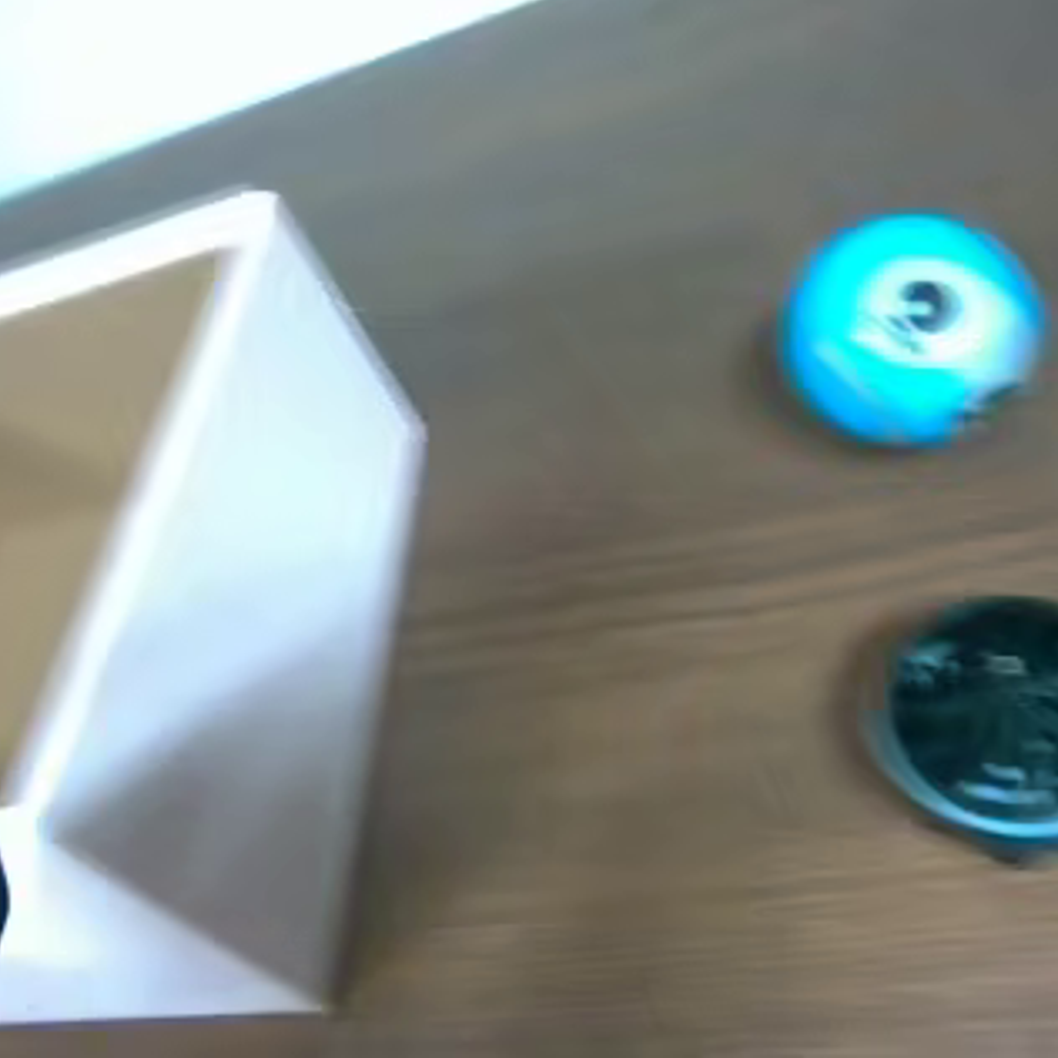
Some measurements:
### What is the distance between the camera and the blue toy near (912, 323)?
Maybe 25.5cm.

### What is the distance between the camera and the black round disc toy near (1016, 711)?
Maybe 21.0cm.

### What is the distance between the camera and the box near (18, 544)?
Maybe 41.9cm.

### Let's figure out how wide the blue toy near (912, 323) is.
About 5.8cm across.

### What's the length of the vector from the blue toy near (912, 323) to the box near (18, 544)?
Straight line: 33.7cm.

